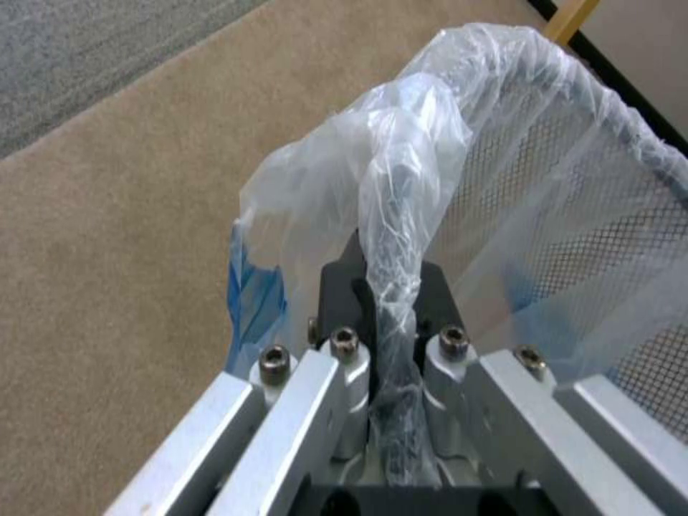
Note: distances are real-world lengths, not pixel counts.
Now find how far pixel 604,118 is from pixel 326,411. Tell me briefly.
About 17.8 centimetres apart.
Estimate the real-world distance between pixel 485,178 and pixel 360,31. Answer in a sentence.
I get 70.5 centimetres.
What distance is pixel 497,44 from the camera at? Answer in a sentence.
It's about 13.6 centimetres away.
Pixel 326,411 is how far from the camera? Answer in a sentence.
The camera is 8.1 centimetres from pixel 326,411.
